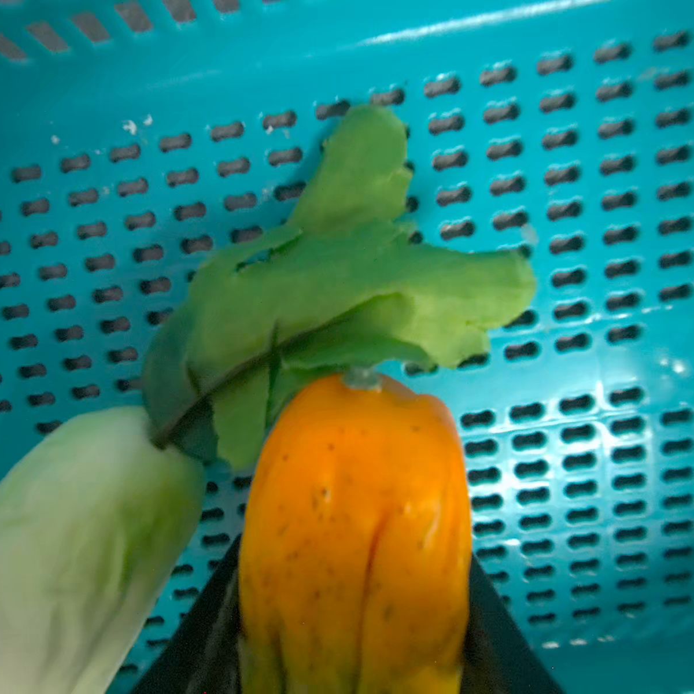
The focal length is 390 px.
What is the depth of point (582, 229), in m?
0.112
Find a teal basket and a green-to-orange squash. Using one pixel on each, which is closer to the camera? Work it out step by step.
Teal basket: at (29, 157), depth: about 11.3 cm
Green-to-orange squash: at (357, 524), depth: about 6.4 cm
Compare the depths: 6.4 < 11.3
Answer: green-to-orange squash
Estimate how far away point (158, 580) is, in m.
0.095
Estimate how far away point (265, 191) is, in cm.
11.3
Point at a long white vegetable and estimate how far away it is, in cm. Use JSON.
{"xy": [63, 555], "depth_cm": 8.2}
